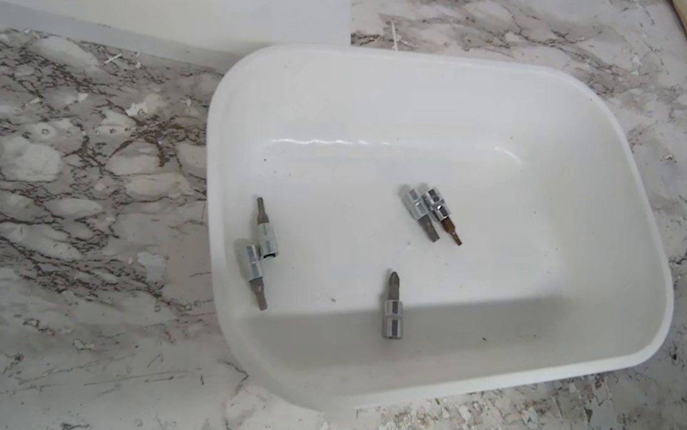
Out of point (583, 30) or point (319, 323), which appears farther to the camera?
point (583, 30)

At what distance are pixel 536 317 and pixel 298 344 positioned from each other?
0.160m

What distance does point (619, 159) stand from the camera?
0.267m

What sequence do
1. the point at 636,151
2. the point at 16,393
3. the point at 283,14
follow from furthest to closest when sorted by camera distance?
the point at 636,151, the point at 283,14, the point at 16,393

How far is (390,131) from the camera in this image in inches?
11.14

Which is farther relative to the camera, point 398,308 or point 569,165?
point 569,165

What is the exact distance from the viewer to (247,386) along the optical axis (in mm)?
214

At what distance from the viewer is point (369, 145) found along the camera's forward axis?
28.4 cm

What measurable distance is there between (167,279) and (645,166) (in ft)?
1.245

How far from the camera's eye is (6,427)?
175 millimetres

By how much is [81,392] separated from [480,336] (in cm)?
22.3

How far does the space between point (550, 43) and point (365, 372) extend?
0.311m

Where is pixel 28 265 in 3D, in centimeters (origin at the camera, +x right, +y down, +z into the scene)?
(-15.8, 2.4, 20.0)

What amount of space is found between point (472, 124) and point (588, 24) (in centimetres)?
20.6

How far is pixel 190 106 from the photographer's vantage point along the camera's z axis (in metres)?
0.258

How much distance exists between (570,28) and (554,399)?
29.9 centimetres

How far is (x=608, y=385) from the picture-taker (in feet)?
0.938

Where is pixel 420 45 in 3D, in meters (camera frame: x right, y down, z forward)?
(0.057, -0.118, 0.336)

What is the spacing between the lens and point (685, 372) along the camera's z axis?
31.1 cm

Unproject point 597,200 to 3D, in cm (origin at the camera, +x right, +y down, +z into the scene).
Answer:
(15.7, -0.7, 27.9)

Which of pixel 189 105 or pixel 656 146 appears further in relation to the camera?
pixel 656 146

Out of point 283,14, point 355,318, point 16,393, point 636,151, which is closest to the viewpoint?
point 16,393

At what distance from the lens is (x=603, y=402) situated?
281 millimetres
